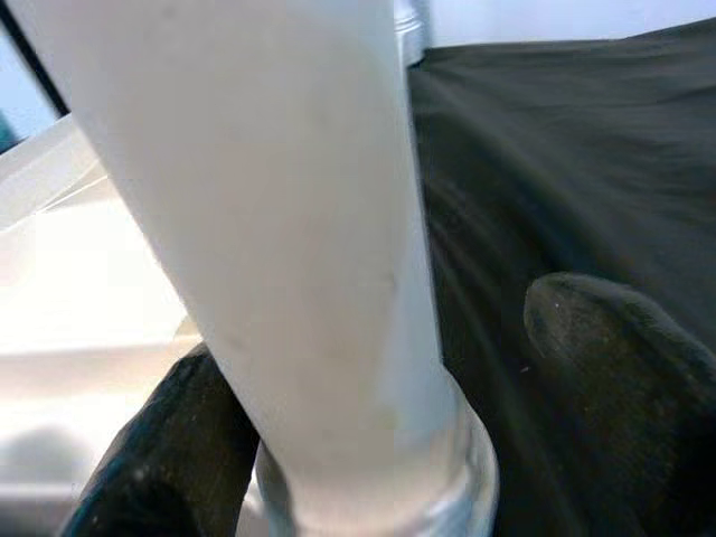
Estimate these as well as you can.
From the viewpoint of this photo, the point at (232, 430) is 70 mm away.
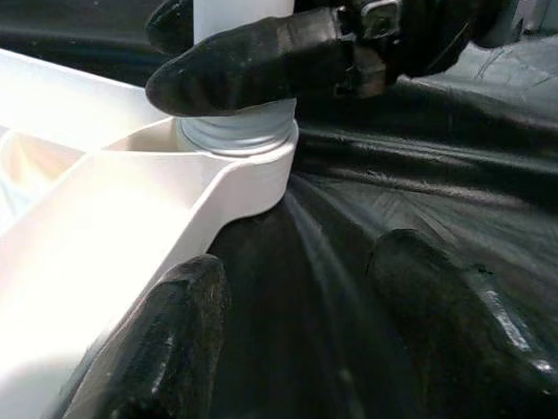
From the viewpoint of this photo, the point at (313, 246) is 188 mm away.
